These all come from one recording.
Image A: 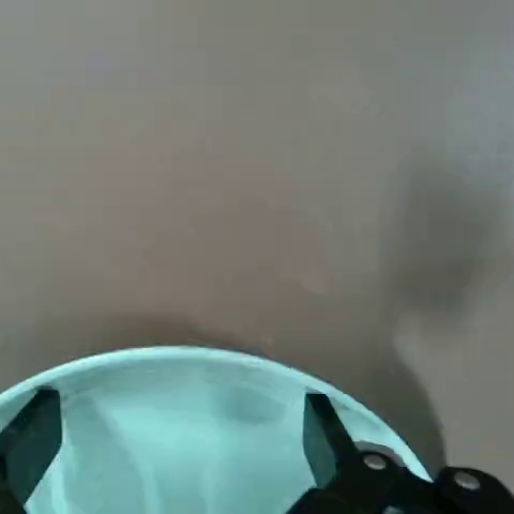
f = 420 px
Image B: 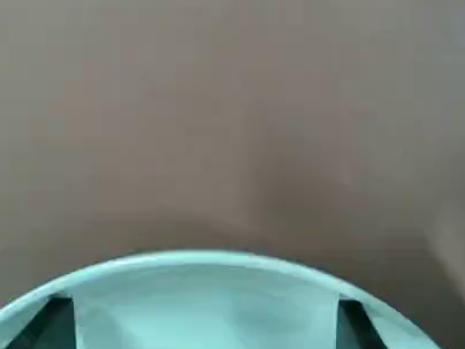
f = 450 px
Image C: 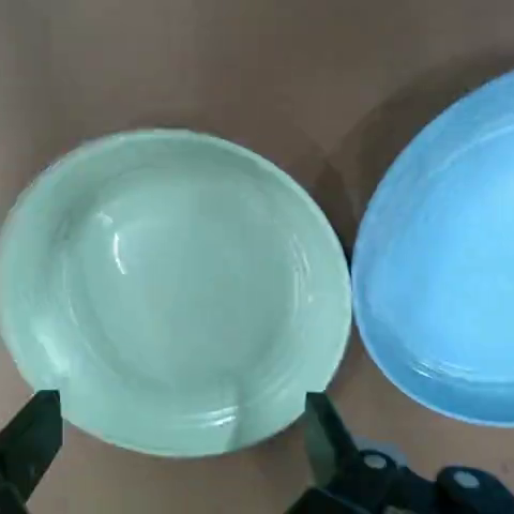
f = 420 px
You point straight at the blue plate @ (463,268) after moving 6.2 inches right and 1.4 inches up.
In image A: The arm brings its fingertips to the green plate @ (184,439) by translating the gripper 0.0 inches left, 0.6 inches down and 0.1 inches back.
